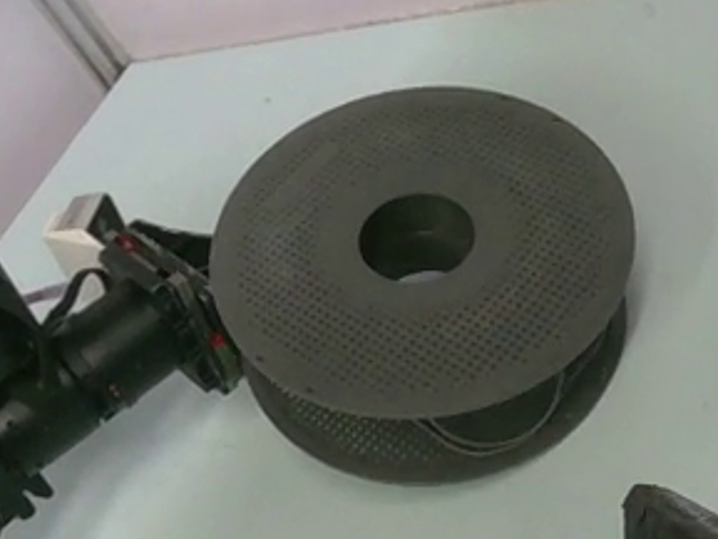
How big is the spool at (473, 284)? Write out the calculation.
Actual size ≈ 19.9 cm
Opposite edges: (212, 284), (624, 284)
Size in pixels = 624 − 212 = 412 px
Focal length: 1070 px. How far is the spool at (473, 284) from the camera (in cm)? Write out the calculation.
Depth = focal length × actual size / size in pixels = 1070 × 19.9 / 412 = 51.7 cm
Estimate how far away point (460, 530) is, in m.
0.509
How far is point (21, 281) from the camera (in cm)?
86.3
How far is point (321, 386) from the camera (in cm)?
48.8
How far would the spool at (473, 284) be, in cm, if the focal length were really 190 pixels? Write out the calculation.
Depth = focal length × actual size / size in pixels = 190 × 19.9 / 412 = 9.2 cm
